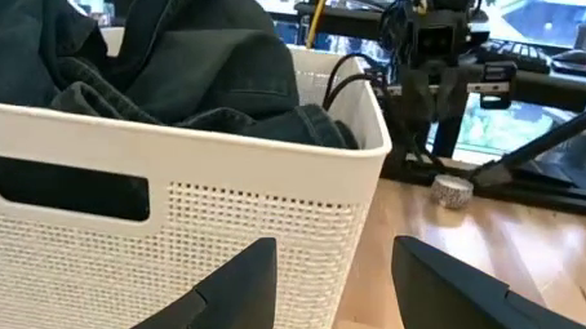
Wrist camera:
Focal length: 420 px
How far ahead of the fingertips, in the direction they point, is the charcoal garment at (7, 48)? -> Approximately 6 inches.
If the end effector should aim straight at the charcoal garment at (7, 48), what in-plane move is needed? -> 7 inches left and 2 inches up.
